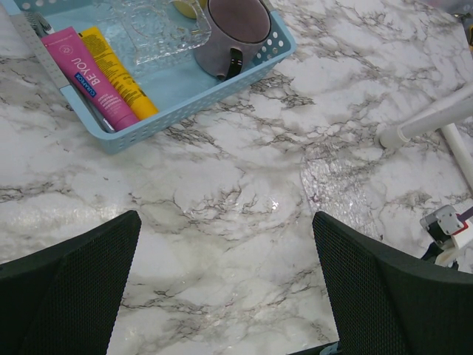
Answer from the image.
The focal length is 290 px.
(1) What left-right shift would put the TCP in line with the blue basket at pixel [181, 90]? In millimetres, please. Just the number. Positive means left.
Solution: +74
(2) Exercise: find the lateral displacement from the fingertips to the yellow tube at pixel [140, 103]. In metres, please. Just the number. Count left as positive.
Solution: +0.111
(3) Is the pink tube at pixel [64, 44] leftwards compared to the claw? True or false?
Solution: true
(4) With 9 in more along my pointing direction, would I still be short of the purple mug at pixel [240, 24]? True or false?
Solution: true
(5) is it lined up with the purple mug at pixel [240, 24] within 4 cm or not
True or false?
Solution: true
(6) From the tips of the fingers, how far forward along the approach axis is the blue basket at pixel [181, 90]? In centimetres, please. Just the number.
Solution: 27.7
